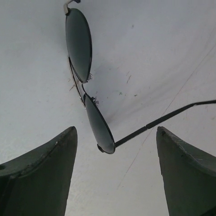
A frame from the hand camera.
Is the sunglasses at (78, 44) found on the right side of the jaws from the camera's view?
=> No
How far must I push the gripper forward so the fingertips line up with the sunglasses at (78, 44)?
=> About 53 millimetres, forward only.
